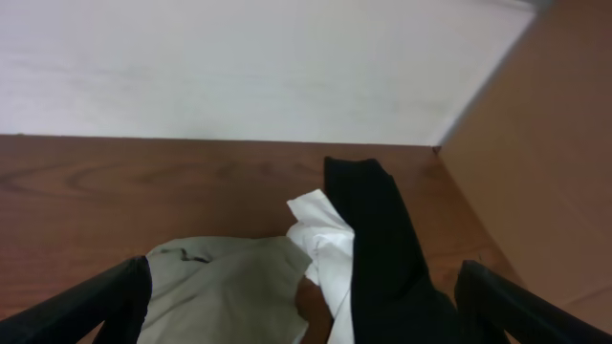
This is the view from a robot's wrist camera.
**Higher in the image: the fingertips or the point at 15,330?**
The fingertips are higher in the image.

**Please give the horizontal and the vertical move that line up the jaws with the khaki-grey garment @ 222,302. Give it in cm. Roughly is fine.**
12 cm left and 28 cm down, then it's aligned.

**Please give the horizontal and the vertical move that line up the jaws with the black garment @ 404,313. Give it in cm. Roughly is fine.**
14 cm right and 30 cm down, then it's aligned.

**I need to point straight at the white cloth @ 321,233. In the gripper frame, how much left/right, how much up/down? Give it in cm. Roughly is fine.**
To line the gripper up with the white cloth @ 321,233 in its own frame, it should move 3 cm right and 25 cm down.

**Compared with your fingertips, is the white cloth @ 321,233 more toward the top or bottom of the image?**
The white cloth @ 321,233 is nearer the top of the image than the fingertips.

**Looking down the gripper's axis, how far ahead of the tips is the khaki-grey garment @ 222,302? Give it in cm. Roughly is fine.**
Around 25 cm forward.

